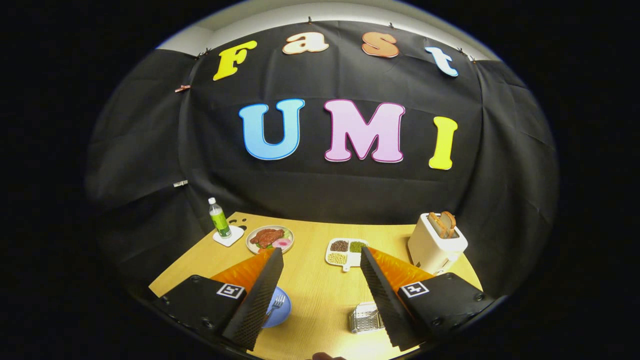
Comparing the white coaster at (228, 236) and the white divided tray at (345, 252), the more distant object is the white coaster.
Comparing how far pixel (319, 151) and the wooden table at (320, 295) are from the camera, the nearer is the wooden table at (320, 295).
From where the picture was taken, the white toaster at (436, 242) is about 33.4 cm away.
The green-labelled bottle at (218, 217) has a depth from the camera of 60.0 cm.
Of the two, pixel (390, 151) and pixel (296, 269), the one nearest the camera is pixel (296, 269).
Pixel (319, 222) is at a depth of 85.6 cm.
